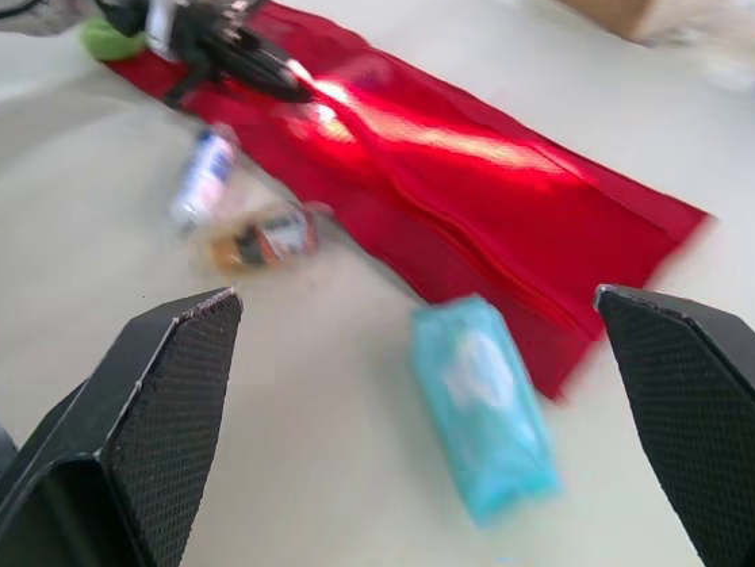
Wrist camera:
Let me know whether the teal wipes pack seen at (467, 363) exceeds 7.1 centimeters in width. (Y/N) N.
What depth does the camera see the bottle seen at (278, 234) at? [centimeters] About 30.6 centimeters.
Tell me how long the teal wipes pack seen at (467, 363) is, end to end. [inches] About 3.7 inches.
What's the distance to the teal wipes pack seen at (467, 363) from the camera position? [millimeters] About 243 millimeters.
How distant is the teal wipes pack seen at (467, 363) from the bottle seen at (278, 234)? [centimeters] About 13.2 centimeters.
